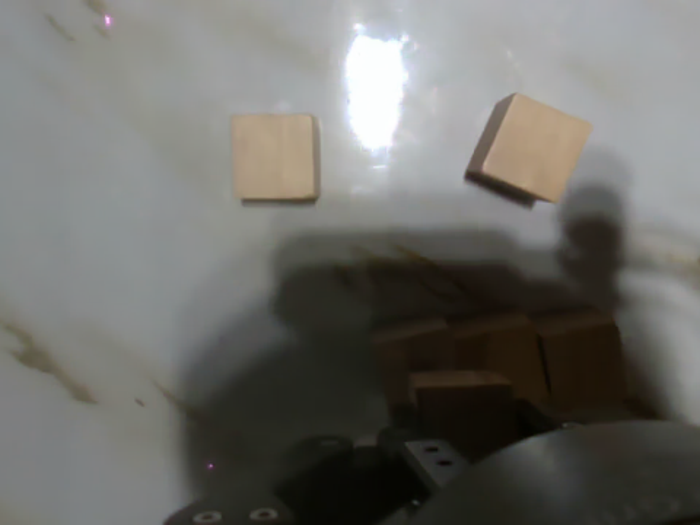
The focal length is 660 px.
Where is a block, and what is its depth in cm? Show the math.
Pixel: (534, 137)
Opposite edges: (512, 189), (547, 106)
Size in the image = sqrt((547 - 512)^2 + (189 - 106)^2) = 90 px
Actual size ≈ 3.1 cm
Distance = focal length * actual size / size in the image = 660 * 3.1 / 90 = 22.7 cm
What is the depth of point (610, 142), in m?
0.26
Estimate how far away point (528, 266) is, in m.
0.27
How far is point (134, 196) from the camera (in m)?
0.27
